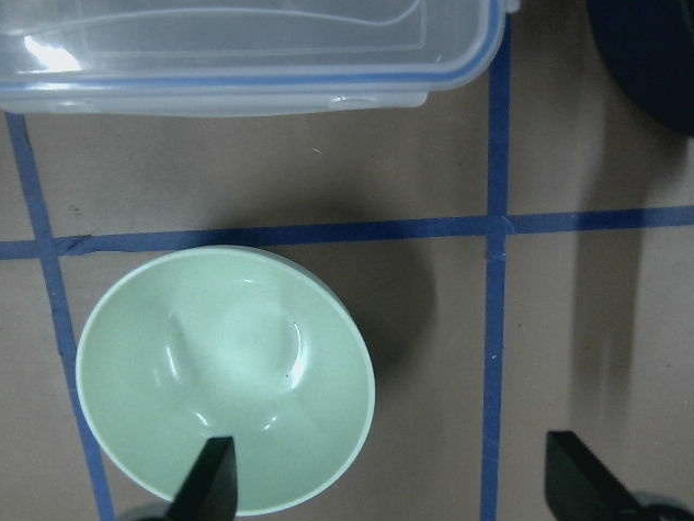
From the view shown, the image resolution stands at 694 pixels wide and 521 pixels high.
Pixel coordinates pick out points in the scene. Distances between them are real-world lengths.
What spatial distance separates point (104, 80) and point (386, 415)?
218 mm

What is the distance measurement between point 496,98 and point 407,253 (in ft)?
0.286

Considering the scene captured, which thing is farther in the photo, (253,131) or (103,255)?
(103,255)

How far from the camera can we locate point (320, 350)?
270 mm

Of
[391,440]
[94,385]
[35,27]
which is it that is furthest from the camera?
[391,440]

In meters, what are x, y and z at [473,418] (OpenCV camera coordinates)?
(0.072, 0.090, 0.291)

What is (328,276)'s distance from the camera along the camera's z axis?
27.1 centimetres

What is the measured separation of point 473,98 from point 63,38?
17.8 centimetres

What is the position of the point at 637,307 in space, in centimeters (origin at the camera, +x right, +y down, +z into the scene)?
(15.4, 2.5, 27.0)

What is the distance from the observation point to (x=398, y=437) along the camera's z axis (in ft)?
0.971

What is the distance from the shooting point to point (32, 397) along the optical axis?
0.974 feet

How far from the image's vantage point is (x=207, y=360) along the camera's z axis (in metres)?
0.284

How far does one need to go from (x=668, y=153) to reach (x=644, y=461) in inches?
6.96

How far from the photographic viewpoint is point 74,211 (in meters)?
0.265

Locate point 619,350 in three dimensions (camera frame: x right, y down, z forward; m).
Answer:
(0.149, 0.049, 0.277)

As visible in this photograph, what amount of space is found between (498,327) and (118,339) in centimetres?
19.4

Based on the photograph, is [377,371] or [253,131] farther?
[377,371]

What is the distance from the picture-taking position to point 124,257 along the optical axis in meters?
0.272

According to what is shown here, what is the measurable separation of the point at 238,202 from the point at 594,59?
185 mm

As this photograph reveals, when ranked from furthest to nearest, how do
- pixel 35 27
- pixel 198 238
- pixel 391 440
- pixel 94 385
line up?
pixel 391 440 > pixel 198 238 > pixel 94 385 > pixel 35 27

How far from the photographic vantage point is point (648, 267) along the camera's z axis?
0.865ft

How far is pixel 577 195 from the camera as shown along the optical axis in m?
0.255

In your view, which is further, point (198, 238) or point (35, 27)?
point (198, 238)
